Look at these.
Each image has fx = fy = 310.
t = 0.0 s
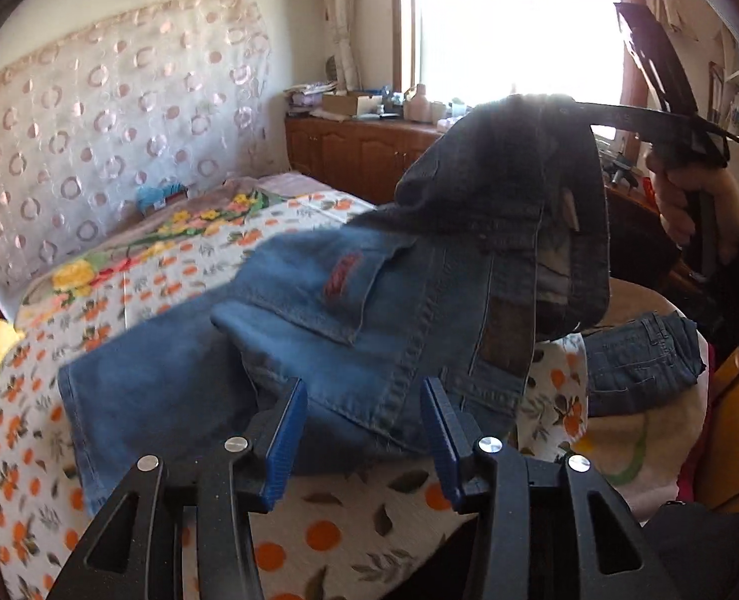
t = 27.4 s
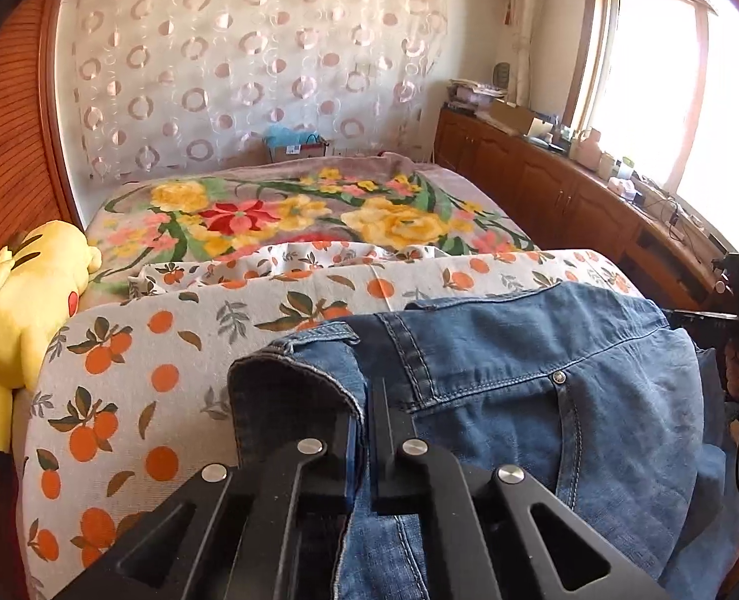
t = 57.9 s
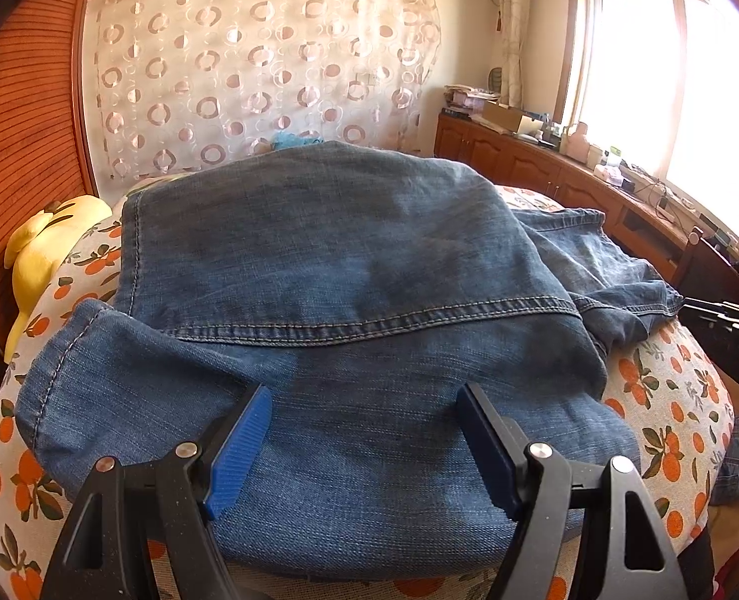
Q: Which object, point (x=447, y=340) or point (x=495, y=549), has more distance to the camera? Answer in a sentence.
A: From the camera's viewpoint, the farther of point (x=447, y=340) and point (x=495, y=549) is point (x=447, y=340).
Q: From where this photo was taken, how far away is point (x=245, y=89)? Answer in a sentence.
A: The estimated depth of point (x=245, y=89) from the camera is 1.390 metres.
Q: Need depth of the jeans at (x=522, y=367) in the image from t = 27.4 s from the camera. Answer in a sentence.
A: The camera's distance to the jeans at (x=522, y=367) in the image from t = 27.4 s comes out to 0.163 metres.
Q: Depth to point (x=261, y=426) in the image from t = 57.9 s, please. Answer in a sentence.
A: Relative to the camera, point (x=261, y=426) in the image from t = 57.9 s sits at a depth of 0.095 metres.
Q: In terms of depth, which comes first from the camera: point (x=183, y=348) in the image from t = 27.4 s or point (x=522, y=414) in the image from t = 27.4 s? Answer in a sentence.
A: Comparing point (x=183, y=348) in the image from t = 27.4 s with point (x=522, y=414) in the image from t = 27.4 s, the nearer to the camera is point (x=522, y=414) in the image from t = 27.4 s.
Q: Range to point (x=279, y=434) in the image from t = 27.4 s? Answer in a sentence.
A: Point (x=279, y=434) in the image from t = 27.4 s lies at roughly 0.124 metres from the camera.
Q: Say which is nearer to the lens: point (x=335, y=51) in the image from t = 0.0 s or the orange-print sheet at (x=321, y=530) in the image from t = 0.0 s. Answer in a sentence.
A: Comparing point (x=335, y=51) in the image from t = 0.0 s with the orange-print sheet at (x=321, y=530) in the image from t = 0.0 s, the nearer to the camera is the orange-print sheet at (x=321, y=530) in the image from t = 0.0 s.
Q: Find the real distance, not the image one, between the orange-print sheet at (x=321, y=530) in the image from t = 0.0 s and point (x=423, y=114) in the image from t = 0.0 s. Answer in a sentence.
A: Taking depth into account, the orange-print sheet at (x=321, y=530) in the image from t = 0.0 s and point (x=423, y=114) in the image from t = 0.0 s are 1.822 metres apart.
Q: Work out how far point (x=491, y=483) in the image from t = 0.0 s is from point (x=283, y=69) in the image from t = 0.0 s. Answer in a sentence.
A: Measured point to point, point (x=491, y=483) in the image from t = 0.0 s and point (x=283, y=69) in the image from t = 0.0 s are 2.414 metres apart.
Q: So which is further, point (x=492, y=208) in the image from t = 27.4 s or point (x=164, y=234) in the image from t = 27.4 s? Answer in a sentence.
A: In terms of distance to the camera, between point (x=492, y=208) in the image from t = 27.4 s and point (x=164, y=234) in the image from t = 27.4 s the larger belongs to point (x=492, y=208) in the image from t = 27.4 s.
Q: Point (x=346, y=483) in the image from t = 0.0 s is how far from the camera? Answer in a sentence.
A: The photo places point (x=346, y=483) in the image from t = 0.0 s at a depth of 0.175 metres.
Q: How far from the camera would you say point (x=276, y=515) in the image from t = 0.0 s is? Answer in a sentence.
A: The depth at point (x=276, y=515) in the image from t = 0.0 s is 0.152 metres.
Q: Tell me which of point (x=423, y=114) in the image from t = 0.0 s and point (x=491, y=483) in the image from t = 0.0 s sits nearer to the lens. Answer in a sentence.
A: Of point (x=423, y=114) in the image from t = 0.0 s and point (x=491, y=483) in the image from t = 0.0 s, the one in front from the camera's view is point (x=491, y=483) in the image from t = 0.0 s.
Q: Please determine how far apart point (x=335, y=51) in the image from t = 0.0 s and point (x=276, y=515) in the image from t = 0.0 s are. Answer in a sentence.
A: Measured in 3D, the distance from point (x=335, y=51) in the image from t = 0.0 s to point (x=276, y=515) in the image from t = 0.0 s is 2.418 metres.
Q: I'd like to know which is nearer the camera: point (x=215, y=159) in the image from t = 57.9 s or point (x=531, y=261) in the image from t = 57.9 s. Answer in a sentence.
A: Between point (x=531, y=261) in the image from t = 57.9 s and point (x=215, y=159) in the image from t = 57.9 s, the nearer to the camera turns out to be point (x=531, y=261) in the image from t = 57.9 s.
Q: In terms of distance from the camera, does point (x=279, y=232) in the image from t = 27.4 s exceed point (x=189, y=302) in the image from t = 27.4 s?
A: Yes.
